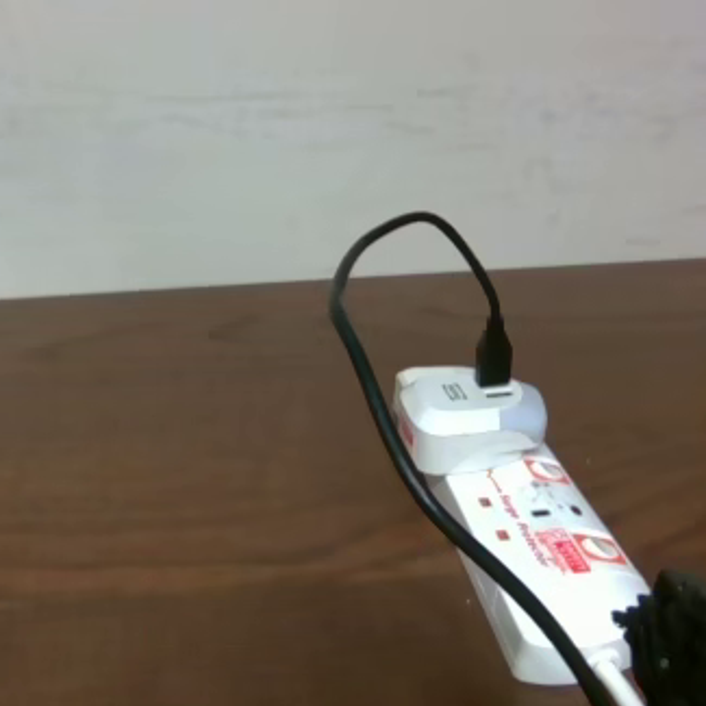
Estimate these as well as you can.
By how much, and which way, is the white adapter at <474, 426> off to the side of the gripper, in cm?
9.5 to the right
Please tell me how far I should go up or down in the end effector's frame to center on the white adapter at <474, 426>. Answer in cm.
8.6 down
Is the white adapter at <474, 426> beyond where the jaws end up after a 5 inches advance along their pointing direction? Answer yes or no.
yes
